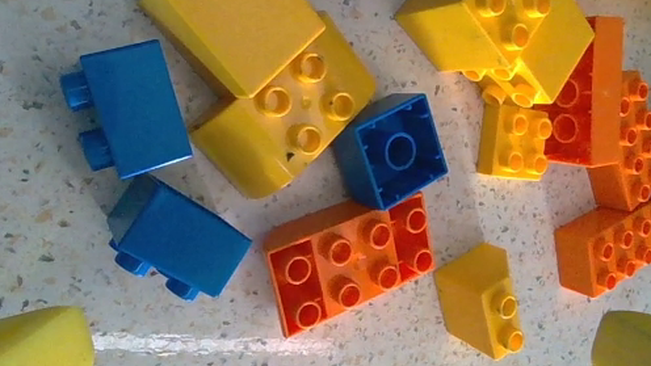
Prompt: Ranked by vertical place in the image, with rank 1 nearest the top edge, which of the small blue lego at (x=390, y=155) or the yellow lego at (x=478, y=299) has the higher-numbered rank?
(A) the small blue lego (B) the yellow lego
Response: (B) the yellow lego

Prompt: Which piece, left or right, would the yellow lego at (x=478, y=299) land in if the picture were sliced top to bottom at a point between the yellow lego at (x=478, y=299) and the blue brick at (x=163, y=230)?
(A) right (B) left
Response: (A) right

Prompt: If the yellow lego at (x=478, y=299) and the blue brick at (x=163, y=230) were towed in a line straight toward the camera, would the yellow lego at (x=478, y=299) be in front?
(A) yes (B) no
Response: (B) no

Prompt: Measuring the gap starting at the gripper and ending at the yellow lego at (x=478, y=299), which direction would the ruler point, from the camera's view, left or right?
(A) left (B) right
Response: (B) right

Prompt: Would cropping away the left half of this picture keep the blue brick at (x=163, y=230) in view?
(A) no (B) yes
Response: (A) no

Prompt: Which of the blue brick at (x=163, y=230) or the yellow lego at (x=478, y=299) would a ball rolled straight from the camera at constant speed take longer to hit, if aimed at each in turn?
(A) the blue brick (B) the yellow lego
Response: (B) the yellow lego

